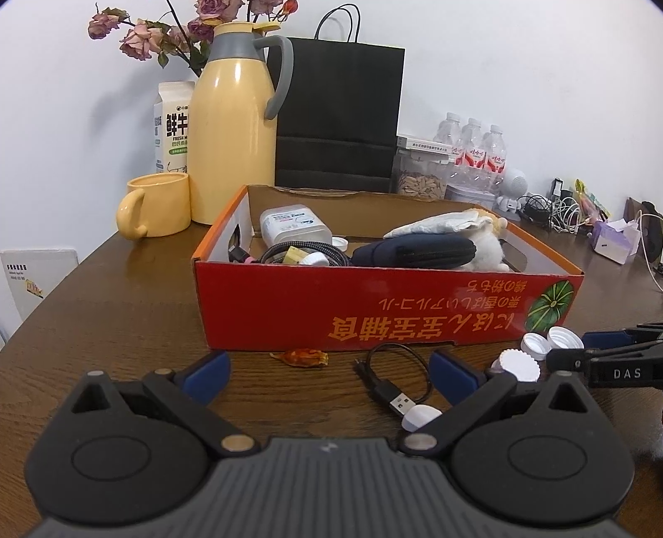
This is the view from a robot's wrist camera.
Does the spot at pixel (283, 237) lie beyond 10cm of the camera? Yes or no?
Yes.
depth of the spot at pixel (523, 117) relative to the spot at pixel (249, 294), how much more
46.0cm.
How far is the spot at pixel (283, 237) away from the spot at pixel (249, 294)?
13.8cm.
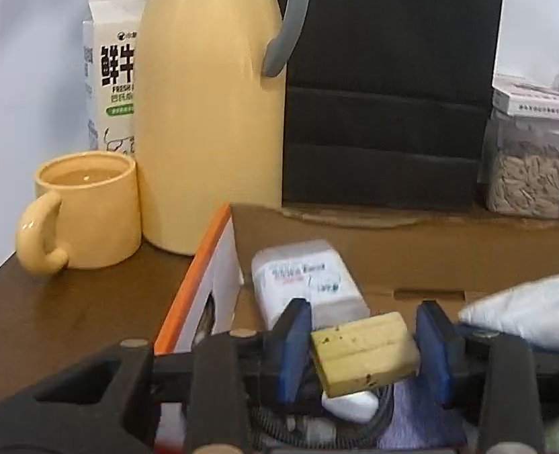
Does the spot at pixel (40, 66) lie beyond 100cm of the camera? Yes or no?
No.
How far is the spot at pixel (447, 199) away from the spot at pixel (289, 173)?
18.4cm.
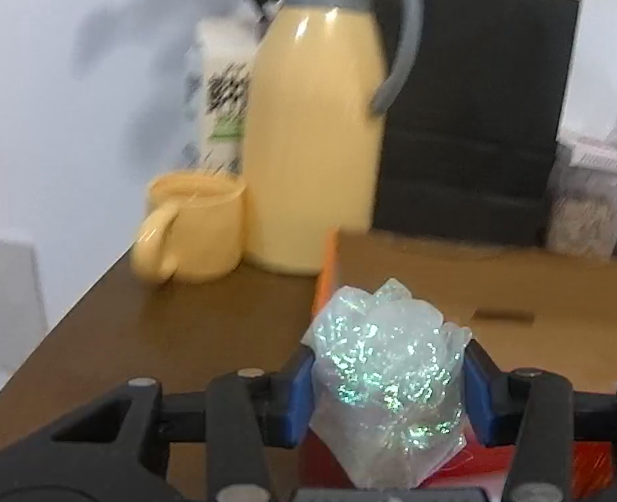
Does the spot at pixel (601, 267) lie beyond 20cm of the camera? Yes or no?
Yes.
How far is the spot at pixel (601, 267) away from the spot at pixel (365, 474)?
36.9cm.
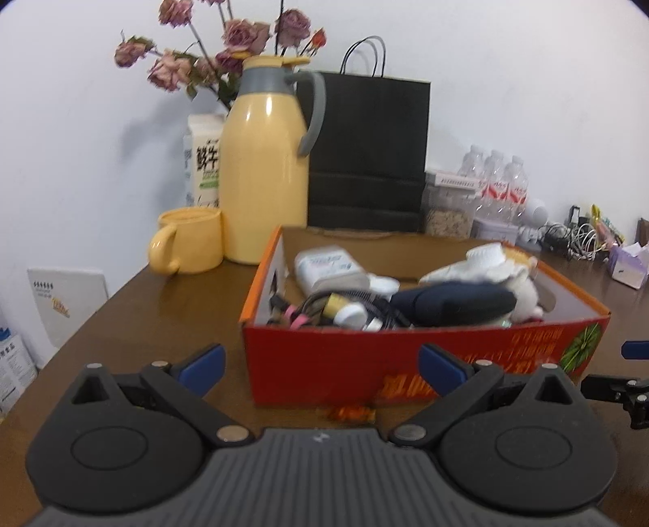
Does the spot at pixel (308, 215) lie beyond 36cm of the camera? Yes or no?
Yes.
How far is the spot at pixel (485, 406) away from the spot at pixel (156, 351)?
26.2cm.
